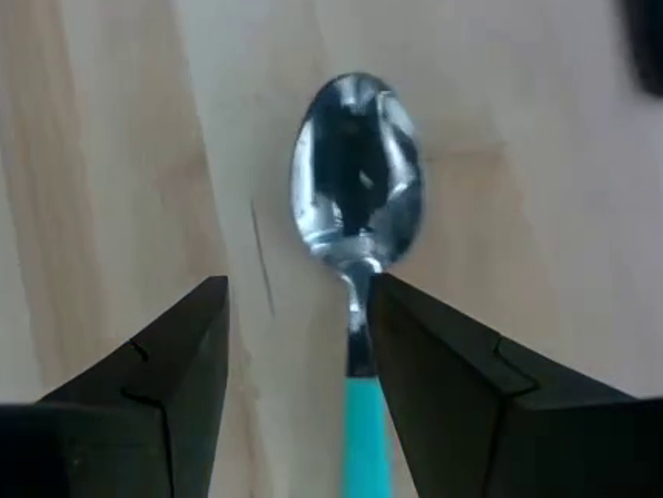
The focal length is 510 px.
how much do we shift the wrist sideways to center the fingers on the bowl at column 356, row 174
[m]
right 0.016 meters
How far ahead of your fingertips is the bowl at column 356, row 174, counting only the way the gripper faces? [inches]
1.5 inches
